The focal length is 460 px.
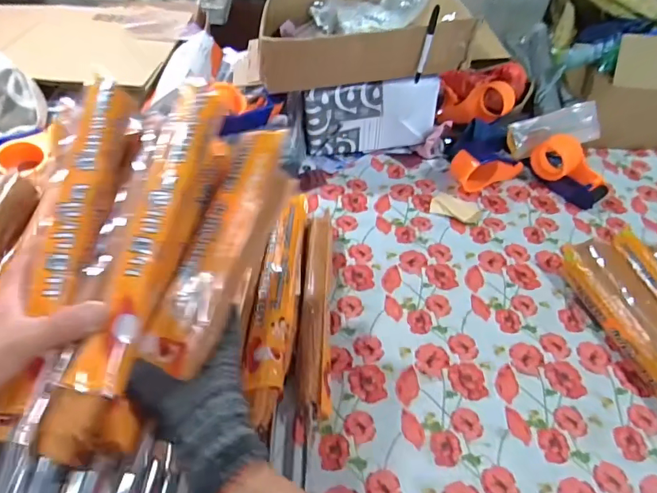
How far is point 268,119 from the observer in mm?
851

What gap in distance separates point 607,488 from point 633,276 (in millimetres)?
335

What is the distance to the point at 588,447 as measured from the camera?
0.569 meters

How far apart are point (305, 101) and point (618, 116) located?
0.800 m

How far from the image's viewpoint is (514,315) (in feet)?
2.258

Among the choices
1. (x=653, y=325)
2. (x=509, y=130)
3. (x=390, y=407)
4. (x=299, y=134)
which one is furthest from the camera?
(x=509, y=130)

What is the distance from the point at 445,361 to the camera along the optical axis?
62.9cm

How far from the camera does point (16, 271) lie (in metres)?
0.364

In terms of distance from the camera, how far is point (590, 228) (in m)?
0.831

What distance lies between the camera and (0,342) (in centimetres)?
30.3

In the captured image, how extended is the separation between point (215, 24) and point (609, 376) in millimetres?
1306

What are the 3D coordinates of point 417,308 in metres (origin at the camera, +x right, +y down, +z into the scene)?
(0.131, 0.091, 0.687)

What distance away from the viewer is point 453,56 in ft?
2.552

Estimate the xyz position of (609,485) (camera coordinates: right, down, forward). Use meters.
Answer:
(0.320, 0.272, 0.543)

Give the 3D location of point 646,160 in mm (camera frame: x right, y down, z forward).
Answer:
(673, -184, 981)

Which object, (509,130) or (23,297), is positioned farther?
(509,130)

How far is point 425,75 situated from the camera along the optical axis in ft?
2.713

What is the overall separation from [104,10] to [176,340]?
3.596 ft

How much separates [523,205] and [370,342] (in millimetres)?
435

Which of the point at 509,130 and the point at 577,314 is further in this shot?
the point at 509,130

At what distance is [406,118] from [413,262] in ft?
0.995

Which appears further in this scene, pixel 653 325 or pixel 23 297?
pixel 653 325

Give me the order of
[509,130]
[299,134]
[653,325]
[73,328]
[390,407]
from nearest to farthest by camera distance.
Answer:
[73,328], [390,407], [653,325], [299,134], [509,130]
